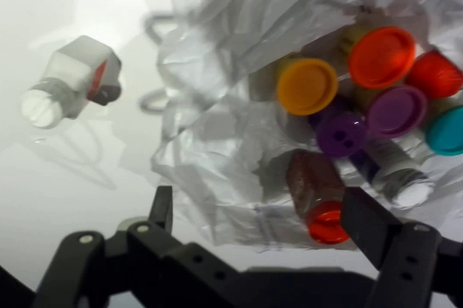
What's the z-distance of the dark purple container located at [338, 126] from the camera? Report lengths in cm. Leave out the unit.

29.6

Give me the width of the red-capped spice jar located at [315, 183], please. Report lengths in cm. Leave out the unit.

5.2

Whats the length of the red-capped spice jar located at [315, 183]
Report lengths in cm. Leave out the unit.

10.9

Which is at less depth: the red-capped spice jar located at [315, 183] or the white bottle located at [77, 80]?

white bottle

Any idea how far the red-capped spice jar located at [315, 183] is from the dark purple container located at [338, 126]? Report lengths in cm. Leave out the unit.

6.2

